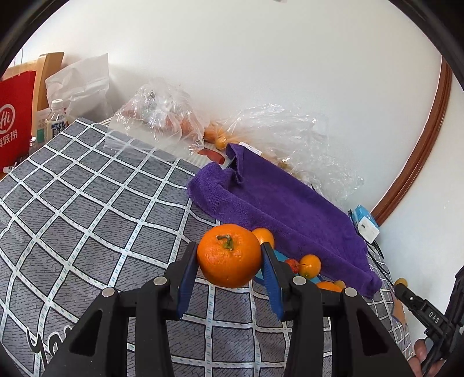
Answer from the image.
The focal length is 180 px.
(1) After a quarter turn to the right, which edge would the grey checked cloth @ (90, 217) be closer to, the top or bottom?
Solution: Top.
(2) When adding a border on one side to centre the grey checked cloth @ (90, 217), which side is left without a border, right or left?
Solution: Right.
